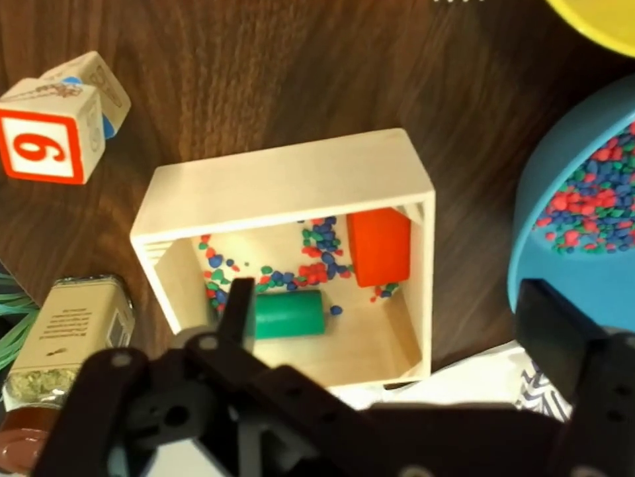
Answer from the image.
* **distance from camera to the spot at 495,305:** 339 mm
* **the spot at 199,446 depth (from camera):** 113 mm
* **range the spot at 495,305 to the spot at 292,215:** 196 mm
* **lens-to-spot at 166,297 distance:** 225 mm
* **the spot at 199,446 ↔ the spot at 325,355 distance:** 195 mm
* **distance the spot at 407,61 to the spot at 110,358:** 190 mm
